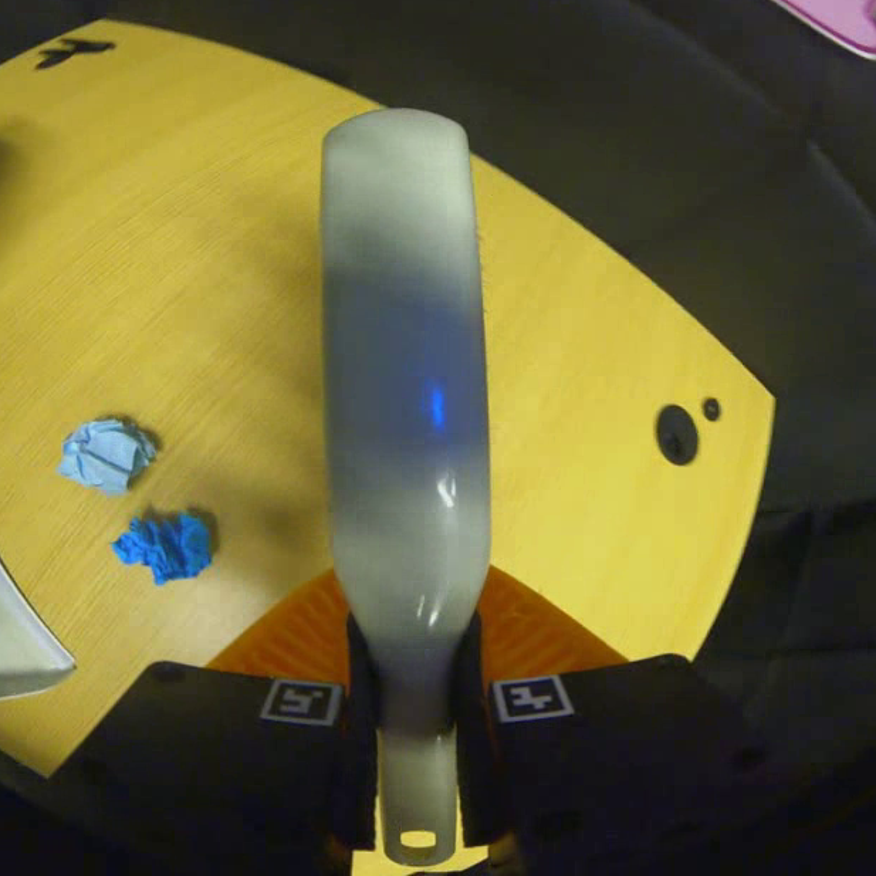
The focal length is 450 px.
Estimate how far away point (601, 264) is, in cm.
36.7
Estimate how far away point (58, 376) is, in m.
0.204
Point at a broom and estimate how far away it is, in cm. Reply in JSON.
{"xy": [402, 379], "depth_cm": 8.1}
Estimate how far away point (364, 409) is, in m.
0.082
